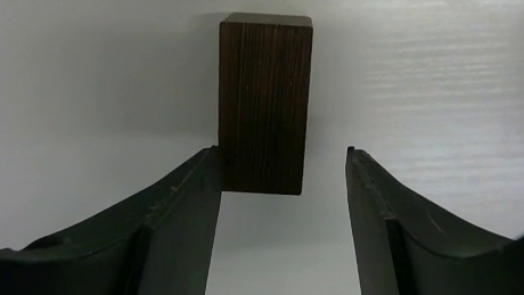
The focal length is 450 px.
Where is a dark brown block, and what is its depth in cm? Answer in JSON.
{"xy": [263, 88], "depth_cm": 13.7}
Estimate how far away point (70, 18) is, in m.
0.168
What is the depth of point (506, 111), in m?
0.179
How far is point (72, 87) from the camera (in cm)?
17.6
